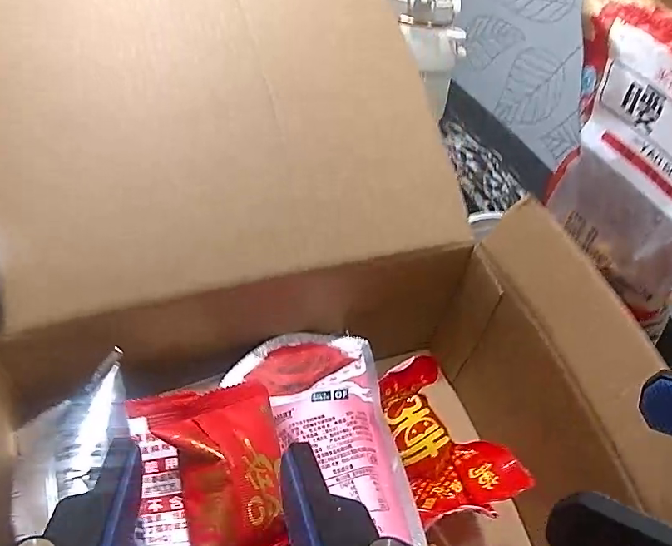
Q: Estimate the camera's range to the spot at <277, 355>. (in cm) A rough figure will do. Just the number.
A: 24
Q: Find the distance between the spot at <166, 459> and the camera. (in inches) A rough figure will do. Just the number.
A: 7
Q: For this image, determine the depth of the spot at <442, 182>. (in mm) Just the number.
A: 252
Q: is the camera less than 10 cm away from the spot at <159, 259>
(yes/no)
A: no
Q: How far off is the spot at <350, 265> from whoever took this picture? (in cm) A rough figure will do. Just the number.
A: 23
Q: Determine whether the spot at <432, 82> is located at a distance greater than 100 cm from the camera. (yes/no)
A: no
